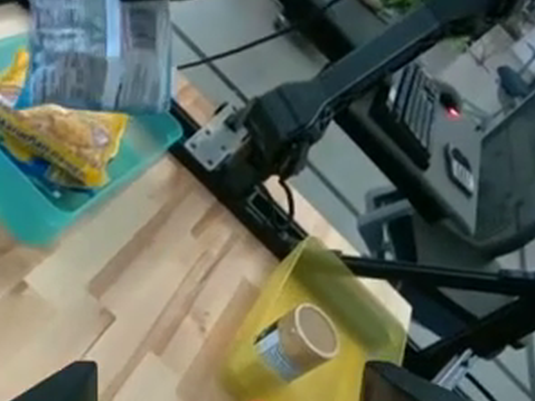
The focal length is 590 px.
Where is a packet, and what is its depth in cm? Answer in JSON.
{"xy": [98, 38], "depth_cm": 38.5}
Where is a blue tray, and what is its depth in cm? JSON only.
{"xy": [38, 214], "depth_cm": 51.6}
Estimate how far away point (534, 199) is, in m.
1.913
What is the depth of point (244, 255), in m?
0.750
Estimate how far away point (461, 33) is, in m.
0.648
